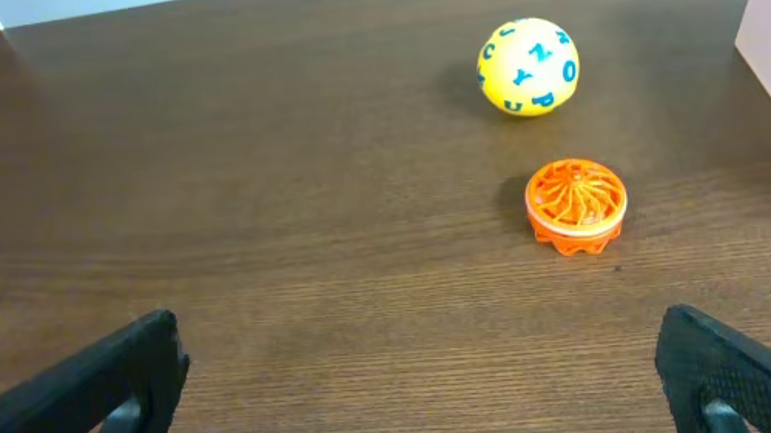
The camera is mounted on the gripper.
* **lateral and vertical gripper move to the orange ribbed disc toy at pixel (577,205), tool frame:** 3.0 inches to the right, 2.4 inches down.
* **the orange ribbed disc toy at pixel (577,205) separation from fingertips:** 7.0 inches.
